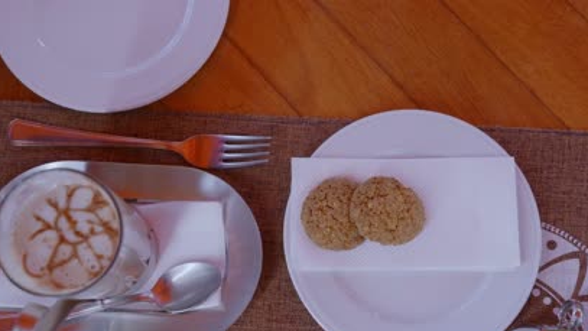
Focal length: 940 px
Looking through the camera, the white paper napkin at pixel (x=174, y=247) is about 672 mm away.
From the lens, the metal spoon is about 667 mm away.
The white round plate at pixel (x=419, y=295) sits 677 mm from the camera.
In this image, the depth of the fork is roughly 695 mm.
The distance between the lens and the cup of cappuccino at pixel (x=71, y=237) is 624 mm.
